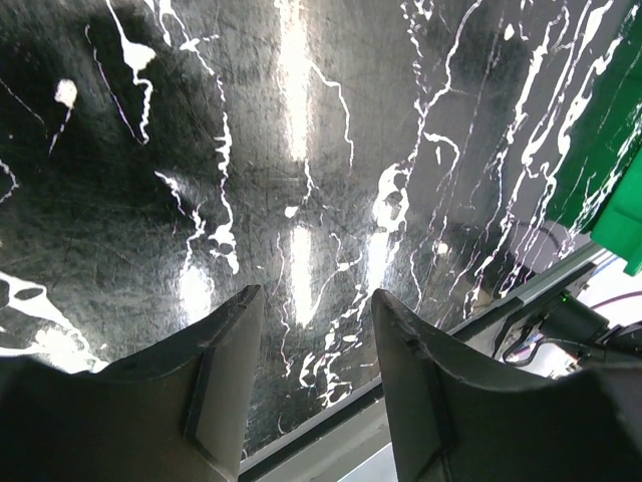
- Estimate depth: point (266, 249). Give it in cm. Return JSON.
- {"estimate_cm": 17}
- Give me the range from the camera to point (271, 146). Give it in cm. Return JSON.
- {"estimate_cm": 15}
- Is point (117, 72) set back farther from the camera than point (172, 390)? Return JSON.
- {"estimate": true}
- Does point (182, 465) fall at a range of less than 16 cm from the camera? Return JSON.
- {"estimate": true}
- how far away is point (613, 69) from the camera in this shot
Give it in cm. Return JSON.
- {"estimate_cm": 27}
- I need the actual distance from point (182, 465) to point (117, 72), not the on-screen one. Give it in cm. Return JSON.
- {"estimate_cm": 10}
- please estimate depth for point (462, 369)
Give it in cm. Return JSON.
- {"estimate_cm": 7}
